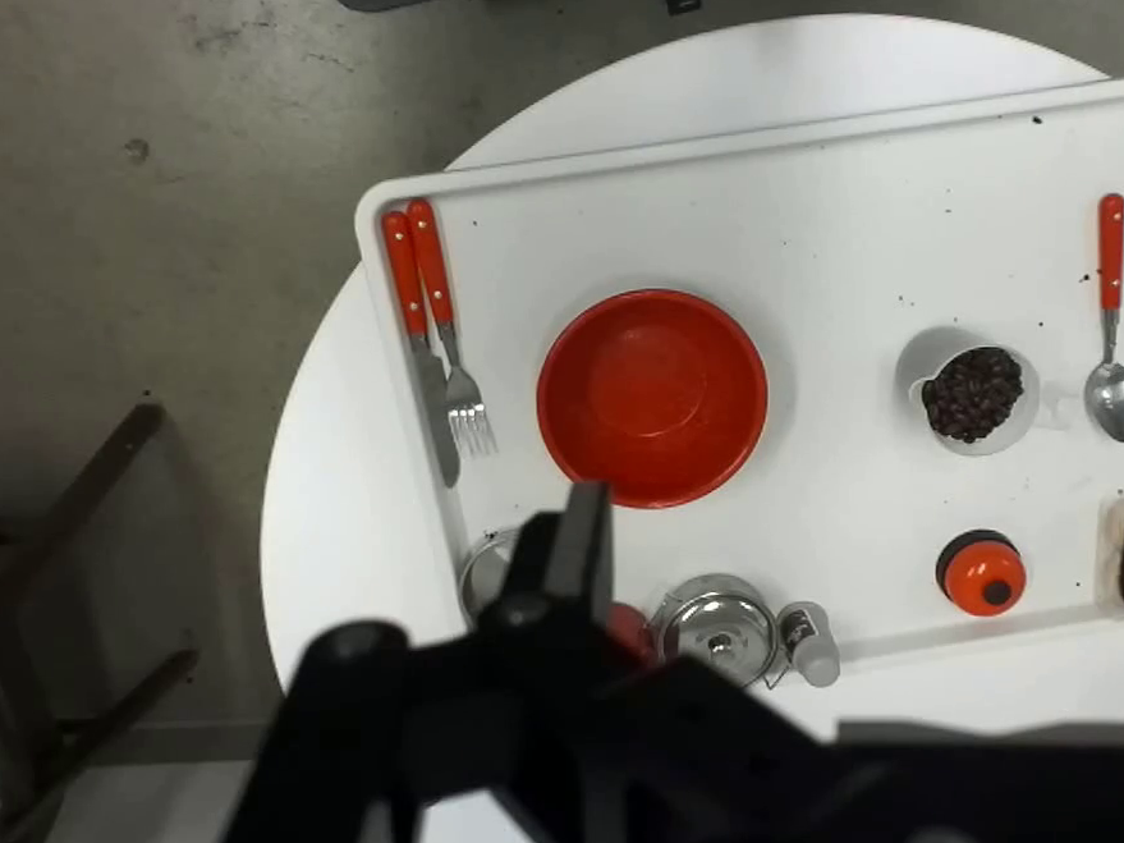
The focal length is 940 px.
* **d(the spoon at (1111, 384), the orange bell at (980, 567)):** 178 mm
* **viewer distance to the orange bell at (980, 567):** 759 mm
* **gripper opening for the orange bell at (980, 567):** 69 mm
